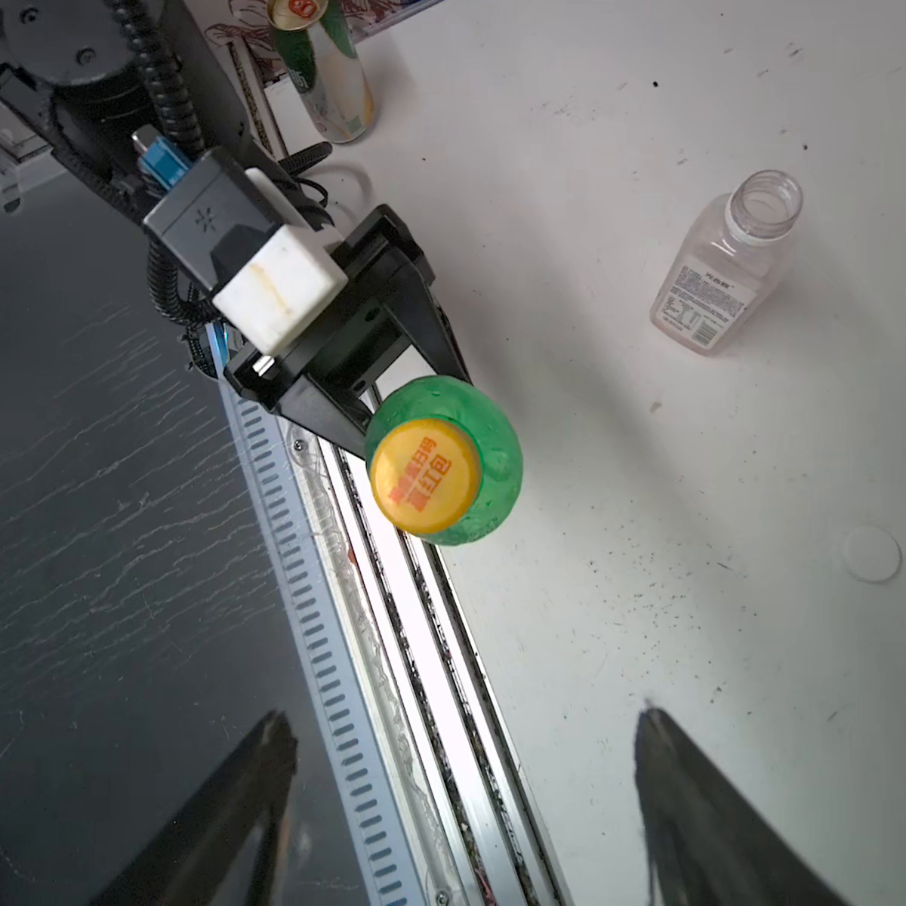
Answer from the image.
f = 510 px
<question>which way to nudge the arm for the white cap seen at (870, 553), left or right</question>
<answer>Easy: right.</answer>
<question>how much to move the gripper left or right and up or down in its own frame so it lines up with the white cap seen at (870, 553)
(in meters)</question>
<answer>Go 0.308 meters to the right and 0.154 meters down.</answer>
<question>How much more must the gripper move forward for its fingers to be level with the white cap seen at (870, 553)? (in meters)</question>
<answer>0.254 meters along the approach axis.</answer>
